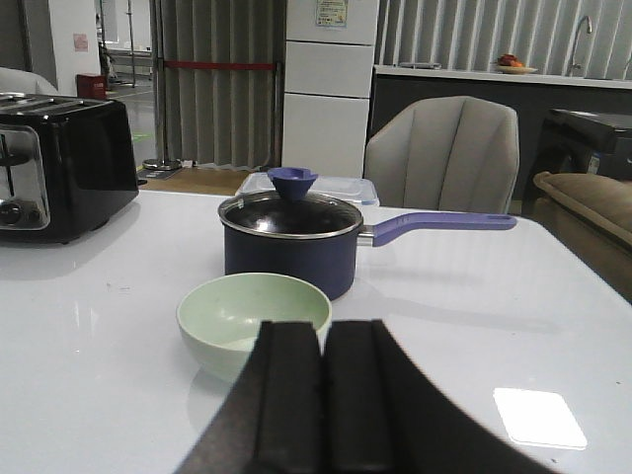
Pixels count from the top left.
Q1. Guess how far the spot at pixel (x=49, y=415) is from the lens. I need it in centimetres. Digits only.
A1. 37.5

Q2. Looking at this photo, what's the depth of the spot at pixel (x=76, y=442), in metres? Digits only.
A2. 0.352

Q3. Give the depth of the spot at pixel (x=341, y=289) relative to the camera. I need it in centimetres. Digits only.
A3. 57.7

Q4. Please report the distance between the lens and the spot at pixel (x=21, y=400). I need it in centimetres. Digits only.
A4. 38.8

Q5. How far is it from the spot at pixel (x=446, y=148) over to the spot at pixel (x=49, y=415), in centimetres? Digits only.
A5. 145.1

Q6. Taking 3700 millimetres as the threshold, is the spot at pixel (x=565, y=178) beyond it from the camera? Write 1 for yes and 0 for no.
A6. 0

